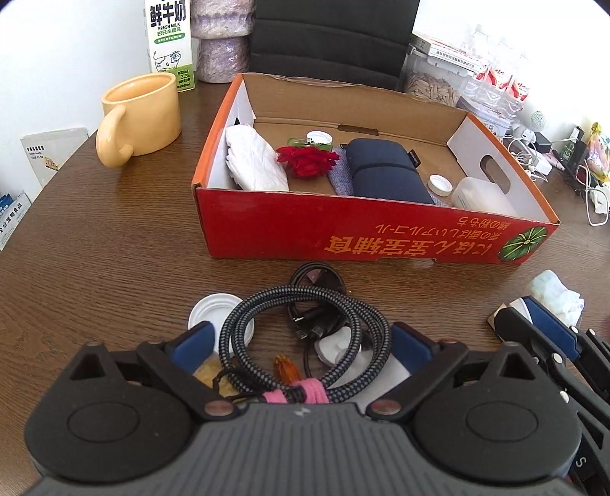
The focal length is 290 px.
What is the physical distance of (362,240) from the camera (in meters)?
0.203

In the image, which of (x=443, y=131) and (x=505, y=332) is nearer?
(x=505, y=332)

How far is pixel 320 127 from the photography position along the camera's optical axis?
0.357m

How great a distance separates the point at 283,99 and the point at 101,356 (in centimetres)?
34.6

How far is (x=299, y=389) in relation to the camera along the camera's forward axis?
10.9 centimetres

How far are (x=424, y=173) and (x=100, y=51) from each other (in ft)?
2.593

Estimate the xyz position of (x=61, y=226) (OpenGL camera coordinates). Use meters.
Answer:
(-0.250, 0.030, -0.215)

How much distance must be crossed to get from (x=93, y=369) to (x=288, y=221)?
14.0 cm

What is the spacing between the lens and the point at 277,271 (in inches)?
8.49

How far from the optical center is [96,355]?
71mm

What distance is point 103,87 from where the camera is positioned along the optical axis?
1.705ft

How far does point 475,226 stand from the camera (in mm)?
193

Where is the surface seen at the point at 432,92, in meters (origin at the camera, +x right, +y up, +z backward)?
(0.229, 0.287, -0.405)

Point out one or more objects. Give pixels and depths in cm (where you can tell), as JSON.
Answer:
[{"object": "white lid", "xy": [206, 309], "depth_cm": 17.2}, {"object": "box", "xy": [343, 237], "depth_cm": 19.9}, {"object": "milk carton", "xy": [170, 42], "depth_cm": 32.8}, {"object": "navy pouch", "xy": [385, 172], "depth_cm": 24.6}, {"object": "coiled braided cable", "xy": [305, 305]}, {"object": "yellow mug", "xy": [141, 115], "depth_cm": 24.8}]

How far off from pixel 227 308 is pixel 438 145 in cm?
38.6

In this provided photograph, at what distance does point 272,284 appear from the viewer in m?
0.208

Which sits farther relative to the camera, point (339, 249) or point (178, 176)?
point (178, 176)
